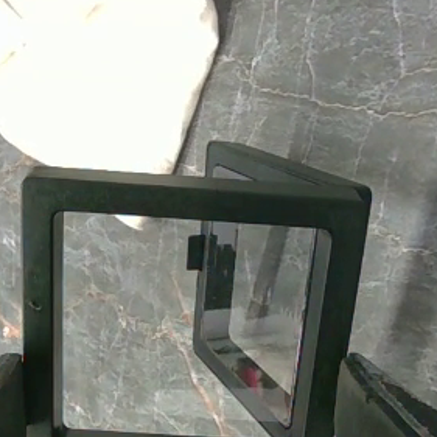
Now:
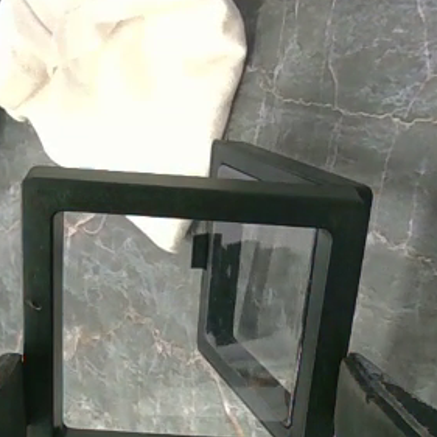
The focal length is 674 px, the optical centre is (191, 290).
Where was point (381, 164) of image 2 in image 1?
[355, 151]
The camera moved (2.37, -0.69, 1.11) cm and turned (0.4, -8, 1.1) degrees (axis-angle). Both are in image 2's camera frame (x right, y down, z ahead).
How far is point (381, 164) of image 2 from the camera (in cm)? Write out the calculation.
In image 1: (355, 151)
Lens distortion: small
Corrected for the turn = (355, 151) rotated by (-0.4, 8, -1.1) degrees = (456, 146)
Disparity in x = 456 - 381 = 75 px
Pixels from centre = 456 - 191 = 265 px
Depth = (focal length * move right - pixels from centre * move ahead) / disparity = (674 * 2.37 - 265 * 1.11) / 75 = (1597.38 - 294.15) / 75 = 1303.23 / 75 = 17.4 cm
